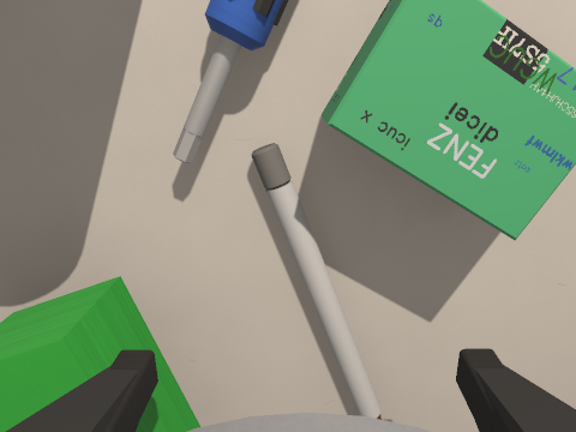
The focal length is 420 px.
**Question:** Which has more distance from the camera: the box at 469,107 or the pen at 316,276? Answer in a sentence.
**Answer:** Of the pair the pen at 316,276 and the box at 469,107, the one farther out is the pen.

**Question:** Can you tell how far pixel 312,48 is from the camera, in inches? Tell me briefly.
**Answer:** In camera coordinates, pixel 312,48 has a depth of 5.4 in.

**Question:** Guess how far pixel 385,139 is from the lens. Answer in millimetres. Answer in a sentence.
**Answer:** From the viewpoint of this photo, pixel 385,139 is 110 mm away.

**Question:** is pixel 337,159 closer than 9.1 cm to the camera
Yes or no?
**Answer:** No

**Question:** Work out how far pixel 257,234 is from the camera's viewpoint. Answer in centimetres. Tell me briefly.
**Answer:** Looking through the camera, pixel 257,234 is about 15.8 cm away.

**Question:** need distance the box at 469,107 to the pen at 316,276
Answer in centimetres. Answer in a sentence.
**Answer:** Measured in 3D, the distance from the box at 469,107 to the pen at 316,276 is 7.6 cm.

